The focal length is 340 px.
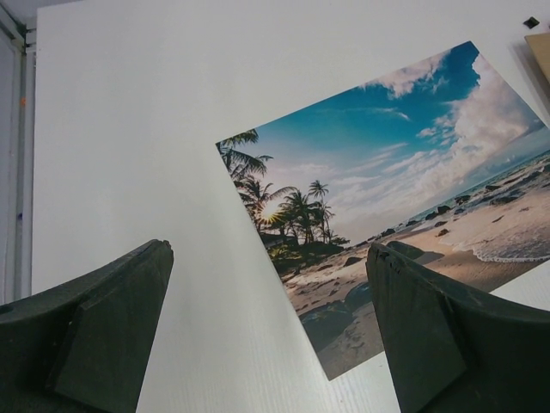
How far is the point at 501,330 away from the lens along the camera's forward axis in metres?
0.06

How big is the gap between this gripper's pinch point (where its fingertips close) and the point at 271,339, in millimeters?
225

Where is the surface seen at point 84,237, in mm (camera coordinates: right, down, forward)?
(-219, 33, 384)

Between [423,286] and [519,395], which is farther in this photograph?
[423,286]

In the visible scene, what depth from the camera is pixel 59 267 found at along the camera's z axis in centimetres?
37.1

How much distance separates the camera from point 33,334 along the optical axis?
0.210ft

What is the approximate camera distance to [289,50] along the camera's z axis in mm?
477

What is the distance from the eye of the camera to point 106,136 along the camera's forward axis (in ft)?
1.41

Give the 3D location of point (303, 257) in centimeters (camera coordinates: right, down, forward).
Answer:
(3.1, 5.4, 37.2)

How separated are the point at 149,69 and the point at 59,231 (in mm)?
247

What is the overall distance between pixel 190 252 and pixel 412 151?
0.29 metres

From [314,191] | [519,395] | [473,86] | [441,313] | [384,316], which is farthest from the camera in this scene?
[473,86]

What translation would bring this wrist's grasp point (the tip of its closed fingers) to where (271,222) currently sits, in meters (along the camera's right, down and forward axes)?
(-0.001, -0.002, 0.237)

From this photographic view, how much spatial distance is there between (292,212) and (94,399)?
0.31 metres

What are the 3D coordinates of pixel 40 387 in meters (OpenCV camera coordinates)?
(-0.047, 0.036, 0.067)

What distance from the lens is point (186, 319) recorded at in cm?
35.0

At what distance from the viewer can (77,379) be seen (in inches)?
3.10

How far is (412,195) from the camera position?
0.40 m

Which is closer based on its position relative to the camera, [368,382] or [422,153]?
[368,382]

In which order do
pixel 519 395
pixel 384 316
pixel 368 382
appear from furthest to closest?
1. pixel 368 382
2. pixel 384 316
3. pixel 519 395

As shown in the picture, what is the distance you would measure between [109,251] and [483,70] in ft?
1.76

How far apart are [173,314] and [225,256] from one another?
3.17 inches

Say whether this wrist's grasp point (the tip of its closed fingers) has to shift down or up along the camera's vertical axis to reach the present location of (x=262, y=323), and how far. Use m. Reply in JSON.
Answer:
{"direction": "down", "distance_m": 0.101}

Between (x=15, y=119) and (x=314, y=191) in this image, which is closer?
(x=314, y=191)

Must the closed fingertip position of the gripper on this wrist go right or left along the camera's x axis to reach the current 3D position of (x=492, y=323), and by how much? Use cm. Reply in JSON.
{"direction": "right", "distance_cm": 4.6}

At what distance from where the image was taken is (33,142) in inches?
17.39

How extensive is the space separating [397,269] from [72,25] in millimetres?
599
